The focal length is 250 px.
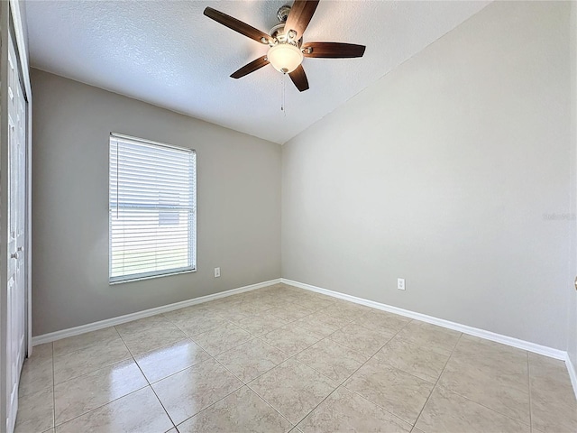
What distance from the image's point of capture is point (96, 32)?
6.38 feet

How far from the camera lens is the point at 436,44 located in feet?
8.66

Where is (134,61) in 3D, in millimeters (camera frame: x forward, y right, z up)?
(2252, -1376, 1384)

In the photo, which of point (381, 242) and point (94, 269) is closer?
point (94, 269)

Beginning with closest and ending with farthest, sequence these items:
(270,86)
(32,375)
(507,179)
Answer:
(32,375)
(507,179)
(270,86)

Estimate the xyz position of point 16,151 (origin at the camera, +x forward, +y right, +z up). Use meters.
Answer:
(1.51, -1.63, 0.39)

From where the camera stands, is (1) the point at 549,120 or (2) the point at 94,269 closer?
(1) the point at 549,120

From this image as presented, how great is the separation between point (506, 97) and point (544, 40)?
18.5 inches

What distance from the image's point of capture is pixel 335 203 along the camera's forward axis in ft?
11.9

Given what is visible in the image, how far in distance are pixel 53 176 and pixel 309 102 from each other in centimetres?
286

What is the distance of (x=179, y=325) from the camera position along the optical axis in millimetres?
2674

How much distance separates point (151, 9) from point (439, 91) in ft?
9.02

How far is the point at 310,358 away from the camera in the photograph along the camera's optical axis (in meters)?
2.06

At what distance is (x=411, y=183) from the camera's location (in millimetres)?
2906

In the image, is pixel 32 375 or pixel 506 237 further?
pixel 506 237

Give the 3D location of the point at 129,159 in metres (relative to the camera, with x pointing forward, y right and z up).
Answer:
(2.78, -1.75, 0.63)

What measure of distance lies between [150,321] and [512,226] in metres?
3.74

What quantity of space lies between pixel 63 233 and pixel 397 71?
390 cm

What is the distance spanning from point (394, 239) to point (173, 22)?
302cm

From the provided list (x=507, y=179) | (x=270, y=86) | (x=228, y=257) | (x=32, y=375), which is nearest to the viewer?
(x=32, y=375)

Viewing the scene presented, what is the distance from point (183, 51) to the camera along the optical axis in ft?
7.31

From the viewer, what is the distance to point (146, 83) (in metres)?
2.55

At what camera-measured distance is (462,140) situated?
2543mm
